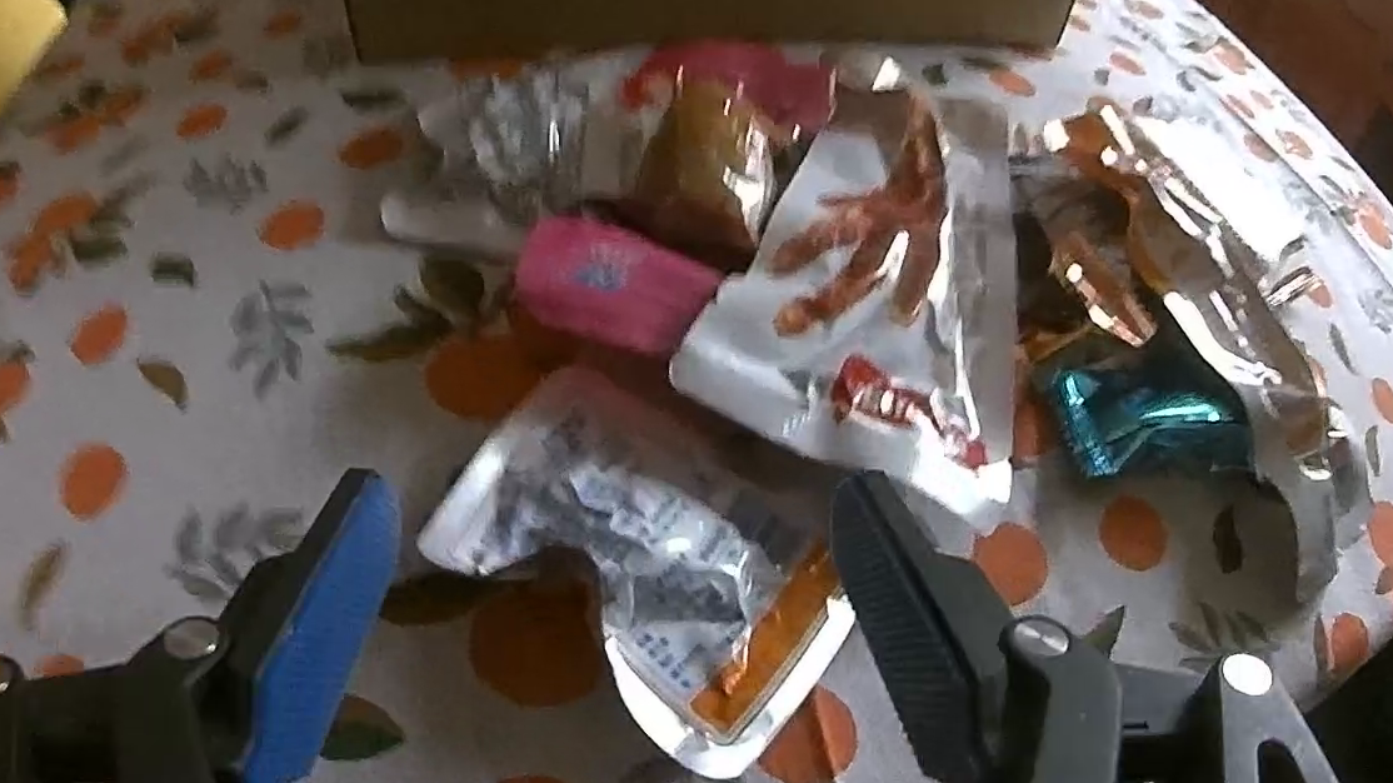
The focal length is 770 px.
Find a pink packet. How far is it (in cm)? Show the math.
Pixel: (613, 282)
Endpoints: (521, 250), (694, 319)
Size in pixels = √((694 − 521)² + (319 − 250)²) = 186 px
Real size ≈ 4.1 cm
Depth = focal length × real size ÷ size in pixels = 770 × 4.1 ÷ 186 = 17.0 cm
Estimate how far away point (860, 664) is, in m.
0.13
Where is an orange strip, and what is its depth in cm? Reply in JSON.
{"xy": [768, 649], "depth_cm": 12.9}
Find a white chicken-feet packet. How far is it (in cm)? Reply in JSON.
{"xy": [875, 294], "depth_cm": 17.1}
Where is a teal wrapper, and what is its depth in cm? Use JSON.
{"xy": [1144, 419], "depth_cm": 15.5}
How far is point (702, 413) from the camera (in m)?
0.17
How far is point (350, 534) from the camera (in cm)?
9.6
